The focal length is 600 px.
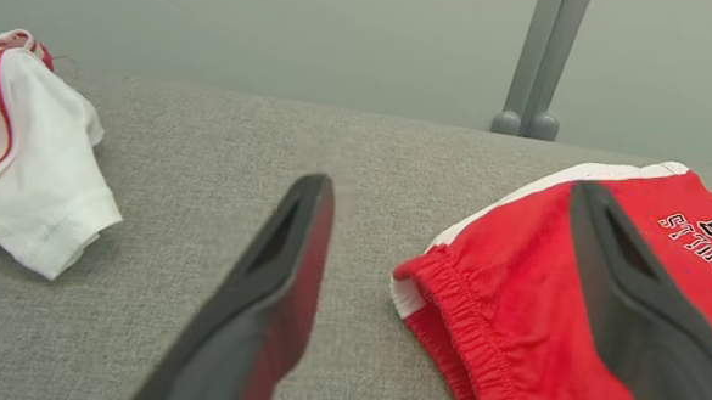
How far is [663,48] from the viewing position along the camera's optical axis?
71.3 cm

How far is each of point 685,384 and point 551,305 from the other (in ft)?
0.642

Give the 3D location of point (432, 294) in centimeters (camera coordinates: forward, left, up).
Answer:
(23.8, -3.1, -3.8)

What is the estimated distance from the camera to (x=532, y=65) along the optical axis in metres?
0.721

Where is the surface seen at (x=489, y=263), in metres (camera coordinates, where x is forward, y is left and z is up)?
(0.257, -0.059, -0.028)

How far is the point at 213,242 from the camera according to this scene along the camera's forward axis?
287mm

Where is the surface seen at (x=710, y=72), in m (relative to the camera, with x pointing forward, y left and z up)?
(0.731, -0.472, 0.170)

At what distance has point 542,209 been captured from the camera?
30.2cm

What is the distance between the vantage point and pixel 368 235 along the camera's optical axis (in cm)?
30.7

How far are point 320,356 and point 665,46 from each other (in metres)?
0.674

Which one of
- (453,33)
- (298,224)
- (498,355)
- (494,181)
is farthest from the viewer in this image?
(453,33)

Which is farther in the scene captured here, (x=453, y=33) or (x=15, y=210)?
(x=453, y=33)

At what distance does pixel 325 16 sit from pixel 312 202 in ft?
2.042

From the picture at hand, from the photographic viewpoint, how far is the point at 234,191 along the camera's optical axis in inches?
12.58

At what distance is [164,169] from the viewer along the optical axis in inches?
12.93

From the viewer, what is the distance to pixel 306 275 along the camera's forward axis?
0.292ft

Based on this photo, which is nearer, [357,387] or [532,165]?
[357,387]

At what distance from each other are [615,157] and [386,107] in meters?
0.349

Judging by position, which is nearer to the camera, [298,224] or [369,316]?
[298,224]

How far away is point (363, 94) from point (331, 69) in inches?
1.96

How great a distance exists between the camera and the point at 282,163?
350 mm

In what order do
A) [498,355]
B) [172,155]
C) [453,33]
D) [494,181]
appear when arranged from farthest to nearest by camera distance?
[453,33], [494,181], [172,155], [498,355]

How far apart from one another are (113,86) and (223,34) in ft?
1.022
